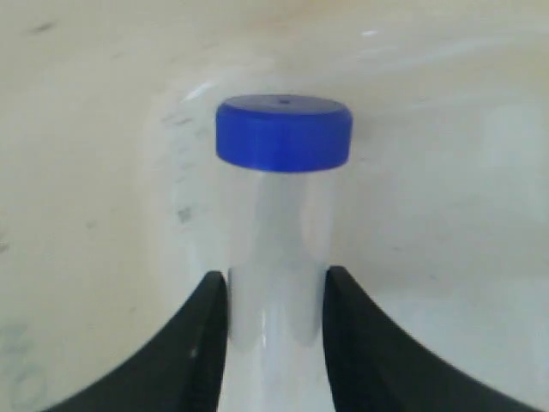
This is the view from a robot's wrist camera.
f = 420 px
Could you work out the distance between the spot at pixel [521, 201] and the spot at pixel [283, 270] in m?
0.067
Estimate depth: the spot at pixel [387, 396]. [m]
0.063
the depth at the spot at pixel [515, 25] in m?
0.106
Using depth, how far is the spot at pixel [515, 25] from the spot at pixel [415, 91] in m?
0.028
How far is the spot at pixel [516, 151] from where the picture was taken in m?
0.113
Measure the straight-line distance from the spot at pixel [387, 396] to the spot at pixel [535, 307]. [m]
0.080
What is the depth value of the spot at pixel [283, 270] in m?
0.109
